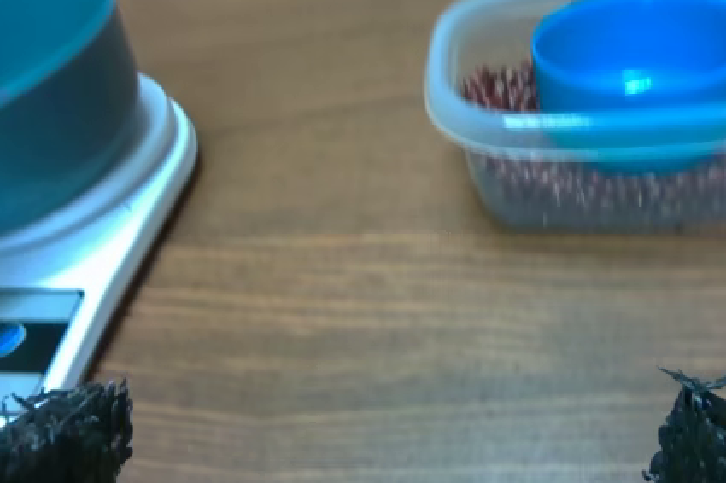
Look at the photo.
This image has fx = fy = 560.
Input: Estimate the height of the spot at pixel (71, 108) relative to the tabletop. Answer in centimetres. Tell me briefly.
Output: Its height is 8.2 centimeters.
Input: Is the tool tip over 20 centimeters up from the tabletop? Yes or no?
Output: No
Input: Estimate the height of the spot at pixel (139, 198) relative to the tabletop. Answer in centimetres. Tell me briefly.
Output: It's 2.2 centimeters up.
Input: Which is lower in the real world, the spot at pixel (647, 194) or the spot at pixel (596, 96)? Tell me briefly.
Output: It's the spot at pixel (647, 194).
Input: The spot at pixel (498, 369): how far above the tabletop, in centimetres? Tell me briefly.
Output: Its height is 0.0 centimeters.
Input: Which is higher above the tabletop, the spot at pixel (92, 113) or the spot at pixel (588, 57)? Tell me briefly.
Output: The spot at pixel (92, 113) is higher.
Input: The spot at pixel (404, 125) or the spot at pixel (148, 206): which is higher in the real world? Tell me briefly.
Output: It's the spot at pixel (148, 206).
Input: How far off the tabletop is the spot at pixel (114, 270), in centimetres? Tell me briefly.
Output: It's 2.0 centimeters up.
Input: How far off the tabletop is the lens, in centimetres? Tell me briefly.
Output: The camera is at 19.2 centimeters.
